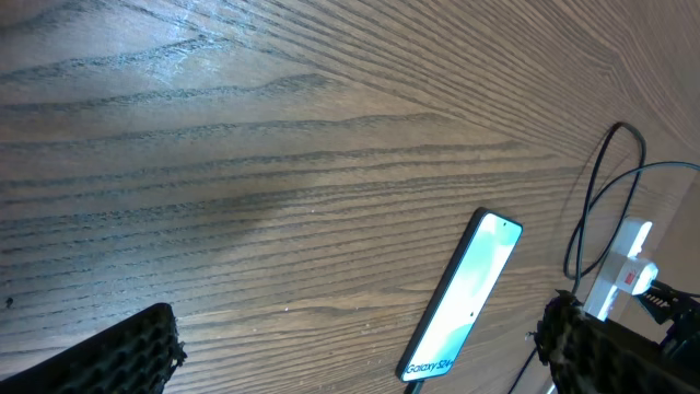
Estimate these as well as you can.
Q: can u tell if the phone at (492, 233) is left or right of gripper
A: Right
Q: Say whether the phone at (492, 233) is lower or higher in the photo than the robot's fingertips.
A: Higher
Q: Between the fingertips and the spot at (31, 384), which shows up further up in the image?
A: The fingertips
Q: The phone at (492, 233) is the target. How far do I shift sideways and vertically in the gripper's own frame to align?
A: 11.3 cm right and 7.7 cm down
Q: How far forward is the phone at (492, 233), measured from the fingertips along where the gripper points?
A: 17.1 cm
